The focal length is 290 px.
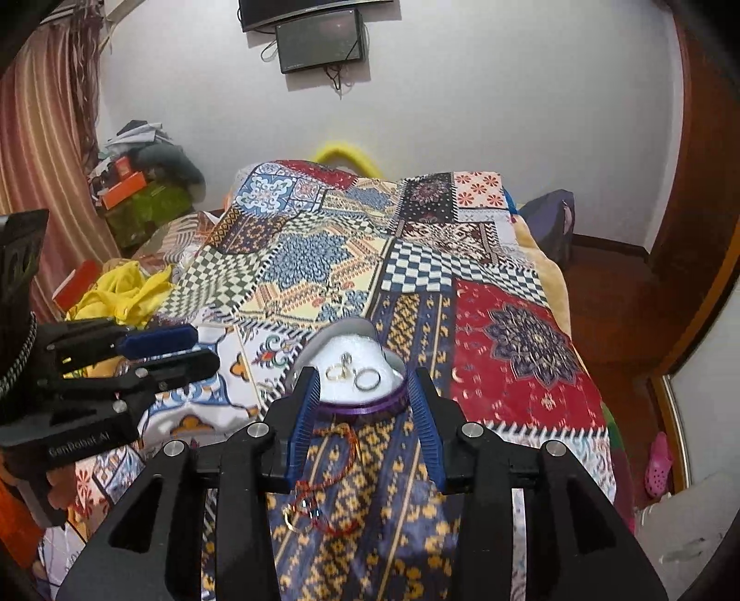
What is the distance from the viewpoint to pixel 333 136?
1.249 meters

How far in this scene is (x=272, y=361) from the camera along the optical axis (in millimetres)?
288

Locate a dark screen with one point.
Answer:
(319,42)

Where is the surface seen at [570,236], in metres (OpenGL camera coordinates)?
(1.007, 0.333, -1.076)

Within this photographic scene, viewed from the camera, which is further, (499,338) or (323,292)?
(323,292)

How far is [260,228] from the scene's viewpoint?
0.572 m

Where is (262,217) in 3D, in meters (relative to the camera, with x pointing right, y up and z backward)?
(-0.222, 0.199, -0.595)

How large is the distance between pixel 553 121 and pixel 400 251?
1.338m

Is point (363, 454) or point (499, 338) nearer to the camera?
point (363, 454)

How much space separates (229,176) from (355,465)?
174.3cm

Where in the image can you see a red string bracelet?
[330, 480]

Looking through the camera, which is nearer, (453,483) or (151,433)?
(453,483)

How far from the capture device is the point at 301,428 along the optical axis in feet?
0.262

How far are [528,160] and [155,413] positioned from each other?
162.7 centimetres

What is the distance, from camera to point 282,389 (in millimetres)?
257

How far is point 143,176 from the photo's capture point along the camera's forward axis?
3.675ft

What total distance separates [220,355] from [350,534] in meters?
0.230

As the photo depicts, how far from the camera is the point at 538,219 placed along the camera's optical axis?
3.712ft

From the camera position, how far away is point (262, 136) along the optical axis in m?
1.278
